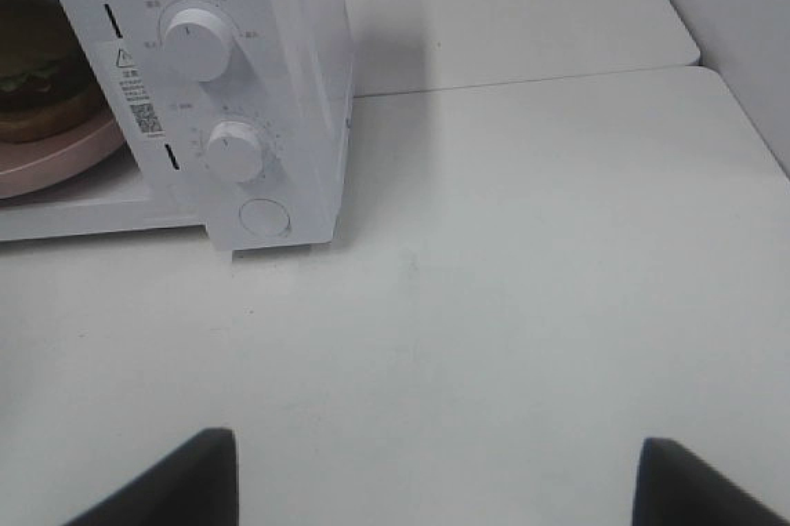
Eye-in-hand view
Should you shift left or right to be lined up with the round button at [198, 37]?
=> Left
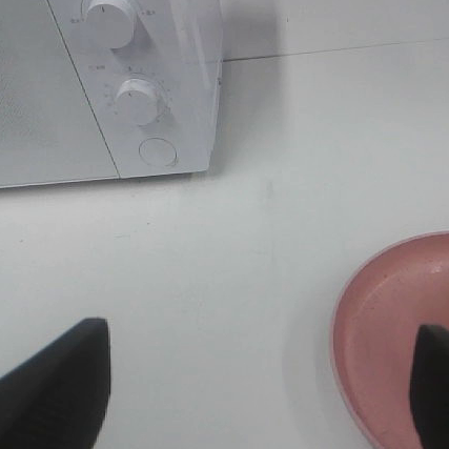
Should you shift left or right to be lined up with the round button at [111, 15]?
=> Left
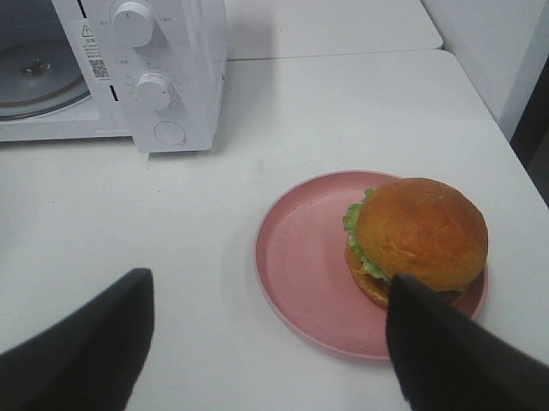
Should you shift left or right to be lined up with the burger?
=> Right
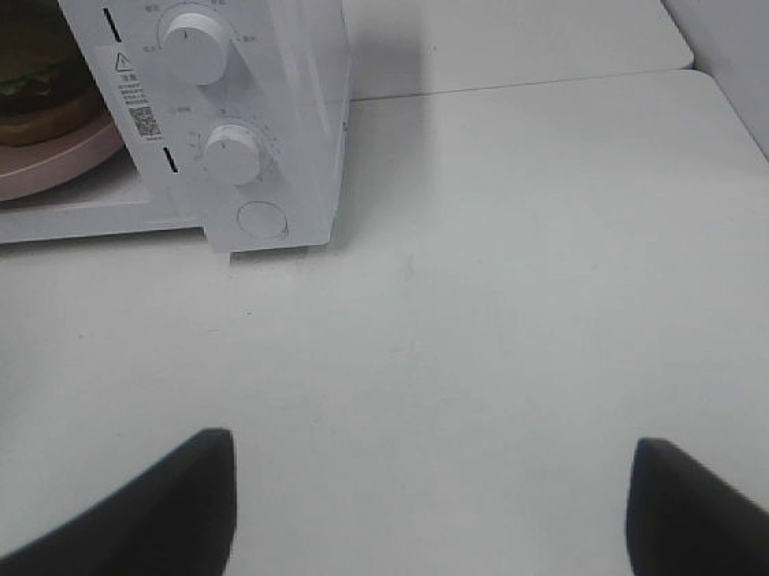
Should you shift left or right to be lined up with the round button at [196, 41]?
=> Left
